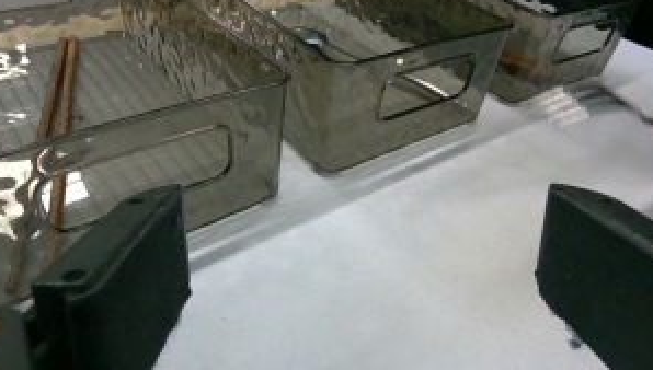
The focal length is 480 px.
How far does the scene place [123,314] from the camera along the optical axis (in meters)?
0.070

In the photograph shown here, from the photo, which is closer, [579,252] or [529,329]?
[579,252]

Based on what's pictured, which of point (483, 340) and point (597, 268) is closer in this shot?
point (597, 268)

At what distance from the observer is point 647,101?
42.5 cm

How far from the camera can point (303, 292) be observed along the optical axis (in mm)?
226

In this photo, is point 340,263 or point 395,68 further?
point 395,68

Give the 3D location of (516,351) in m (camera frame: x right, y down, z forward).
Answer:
(0.085, 0.074, 0.213)

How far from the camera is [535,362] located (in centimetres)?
20.9

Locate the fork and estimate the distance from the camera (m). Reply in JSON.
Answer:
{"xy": [619, 103], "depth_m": 0.415}

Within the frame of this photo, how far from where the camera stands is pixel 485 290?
0.781 ft

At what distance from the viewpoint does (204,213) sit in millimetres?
243

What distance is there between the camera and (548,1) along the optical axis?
479 millimetres

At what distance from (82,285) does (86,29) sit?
40.3 cm

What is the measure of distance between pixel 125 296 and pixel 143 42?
35.4cm

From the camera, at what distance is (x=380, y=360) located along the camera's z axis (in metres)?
0.203

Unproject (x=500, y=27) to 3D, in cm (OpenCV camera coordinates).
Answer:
(11.4, -10.3, 30.8)

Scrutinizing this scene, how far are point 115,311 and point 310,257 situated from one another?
0.178 m

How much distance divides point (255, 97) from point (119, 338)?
0.530ft
